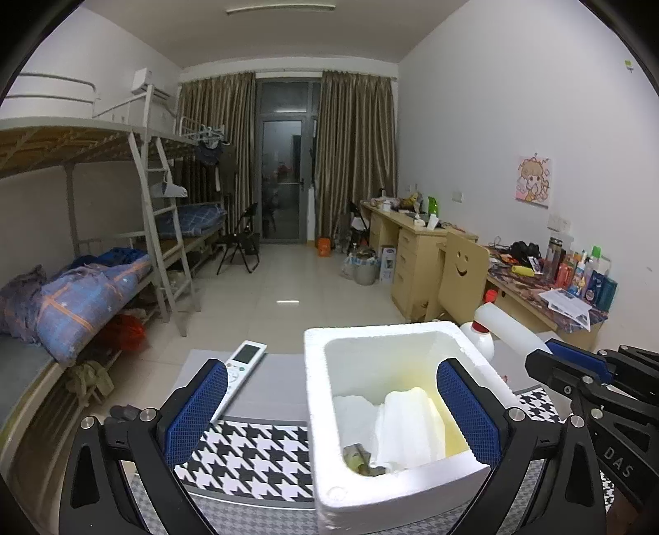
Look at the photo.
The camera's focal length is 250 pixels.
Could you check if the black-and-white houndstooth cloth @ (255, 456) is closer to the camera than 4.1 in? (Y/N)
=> N.
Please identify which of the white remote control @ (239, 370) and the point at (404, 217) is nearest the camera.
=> white remote control @ (239, 370)
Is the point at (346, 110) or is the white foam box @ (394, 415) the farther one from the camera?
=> point at (346, 110)
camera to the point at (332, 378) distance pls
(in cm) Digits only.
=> 25.8
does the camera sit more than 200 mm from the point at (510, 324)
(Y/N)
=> N.
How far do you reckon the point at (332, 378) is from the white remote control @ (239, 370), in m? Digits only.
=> 0.197
